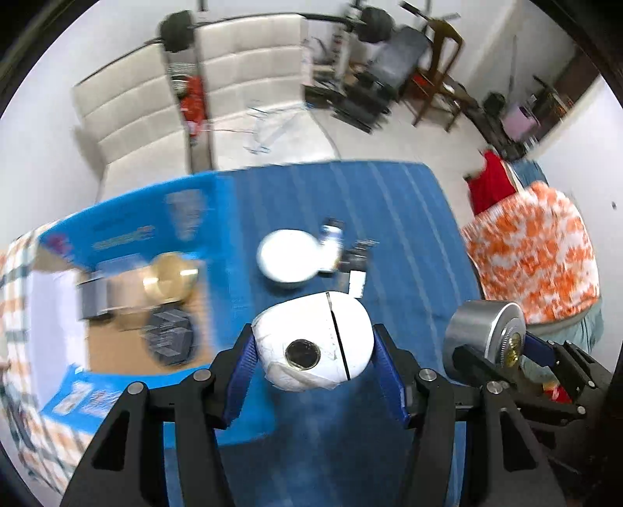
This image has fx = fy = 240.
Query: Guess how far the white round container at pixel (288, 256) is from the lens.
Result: 27.8 cm.
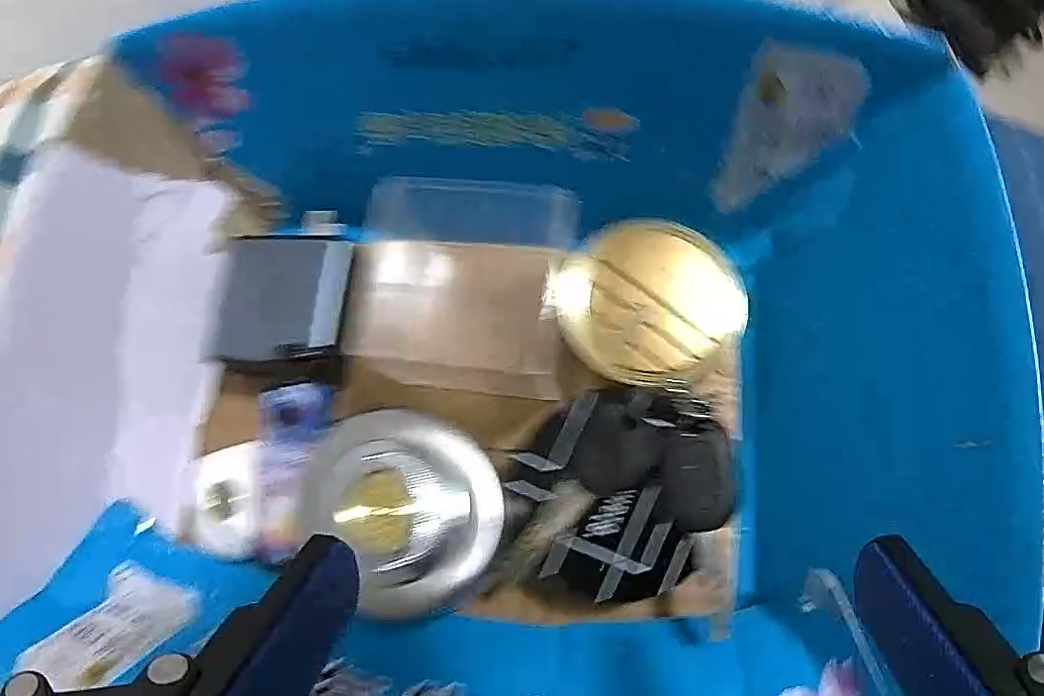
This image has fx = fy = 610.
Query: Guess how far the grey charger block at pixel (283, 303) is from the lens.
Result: 21.0 cm.
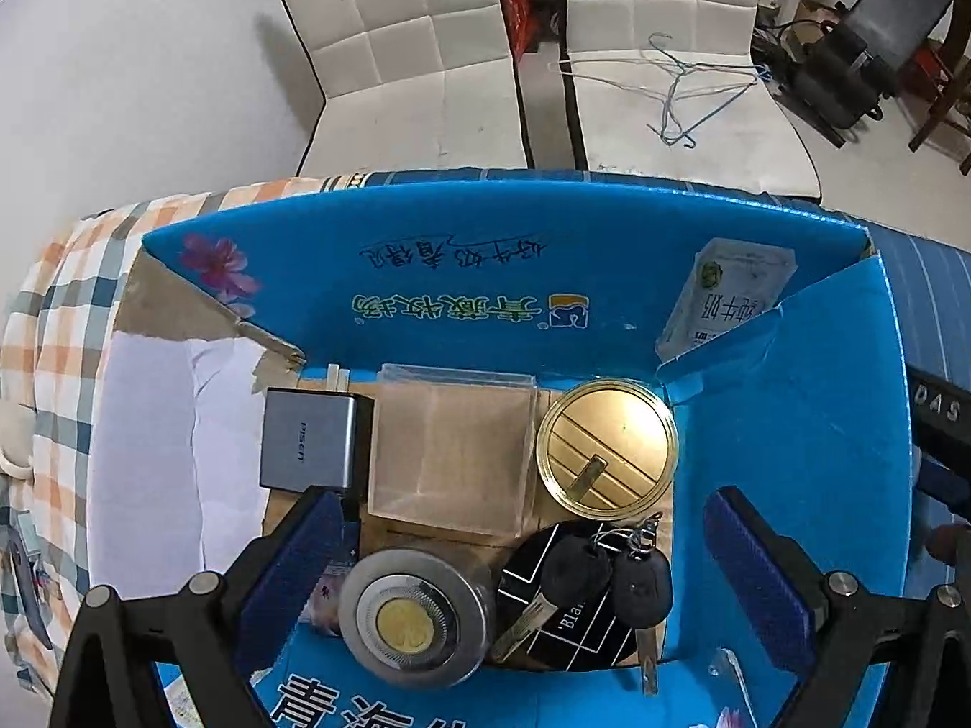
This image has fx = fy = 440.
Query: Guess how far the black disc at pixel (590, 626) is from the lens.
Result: 16.6 cm.
